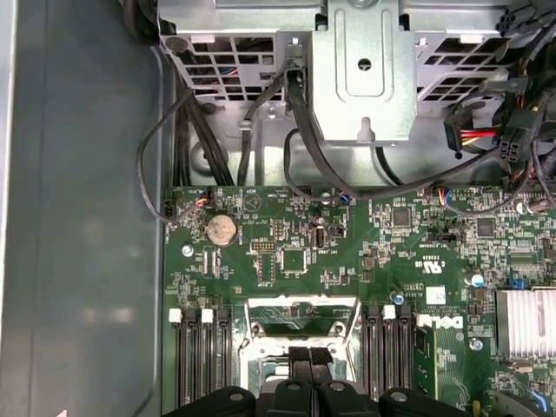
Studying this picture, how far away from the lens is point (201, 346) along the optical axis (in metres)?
0.23

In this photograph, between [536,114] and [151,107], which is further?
[151,107]

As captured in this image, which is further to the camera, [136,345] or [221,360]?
[221,360]

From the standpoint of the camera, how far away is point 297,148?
25.3cm

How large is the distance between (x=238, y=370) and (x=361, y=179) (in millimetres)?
158

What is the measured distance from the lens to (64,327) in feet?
0.43

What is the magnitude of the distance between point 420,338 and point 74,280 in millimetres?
195

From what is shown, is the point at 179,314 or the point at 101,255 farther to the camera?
the point at 179,314

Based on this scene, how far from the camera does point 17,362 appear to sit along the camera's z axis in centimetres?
10.6

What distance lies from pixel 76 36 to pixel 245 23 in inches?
2.88

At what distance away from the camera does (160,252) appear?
23.3 cm

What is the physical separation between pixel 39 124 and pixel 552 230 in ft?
0.98

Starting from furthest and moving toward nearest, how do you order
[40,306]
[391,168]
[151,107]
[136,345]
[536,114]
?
[391,168], [151,107], [136,345], [536,114], [40,306]

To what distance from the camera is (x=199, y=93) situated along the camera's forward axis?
23.4 centimetres

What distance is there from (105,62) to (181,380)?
0.19 meters

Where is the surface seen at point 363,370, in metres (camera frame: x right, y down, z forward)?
(0.057, 0.105, 0.227)

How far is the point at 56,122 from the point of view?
0.12 m

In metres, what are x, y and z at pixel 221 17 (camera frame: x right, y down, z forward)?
(-0.027, -0.093, 0.162)

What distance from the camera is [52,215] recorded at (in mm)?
123

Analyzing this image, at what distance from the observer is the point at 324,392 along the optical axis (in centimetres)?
10.1

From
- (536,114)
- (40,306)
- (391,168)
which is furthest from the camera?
(391,168)

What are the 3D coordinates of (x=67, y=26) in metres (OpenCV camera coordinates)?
(-0.082, -0.073, 0.133)

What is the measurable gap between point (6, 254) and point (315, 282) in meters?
0.17
